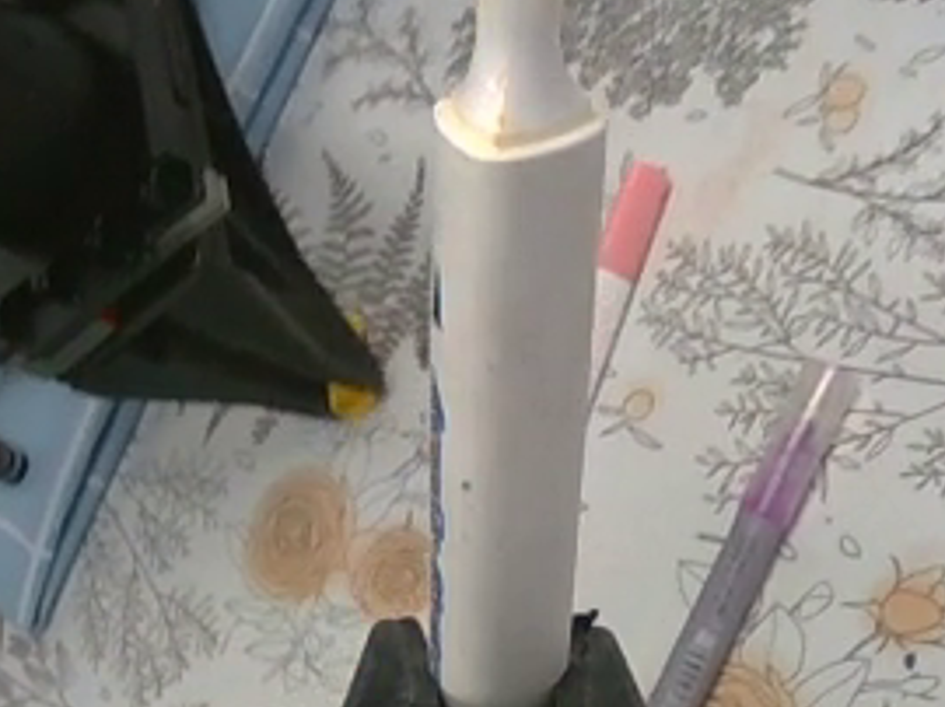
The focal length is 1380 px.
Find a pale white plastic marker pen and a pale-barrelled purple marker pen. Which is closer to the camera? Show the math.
Pale white plastic marker pen: at (516, 127), depth ≈ 9.2 cm
Pale-barrelled purple marker pen: at (820, 400), depth ≈ 31.3 cm
Comparison: 9.2 < 31.3
Answer: pale white plastic marker pen
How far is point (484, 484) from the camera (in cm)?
10.7
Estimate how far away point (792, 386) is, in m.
0.33
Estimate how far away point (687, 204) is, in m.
0.36
